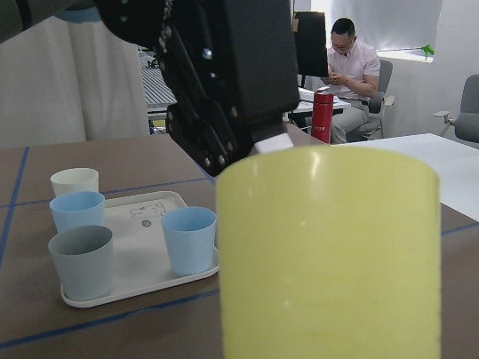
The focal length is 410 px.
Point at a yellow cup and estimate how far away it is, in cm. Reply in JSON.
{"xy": [329, 235], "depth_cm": 12.0}
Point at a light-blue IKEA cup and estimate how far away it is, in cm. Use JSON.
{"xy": [75, 210], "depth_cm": 64.6}
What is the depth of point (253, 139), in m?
0.181
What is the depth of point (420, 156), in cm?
143.6
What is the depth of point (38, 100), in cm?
160.9
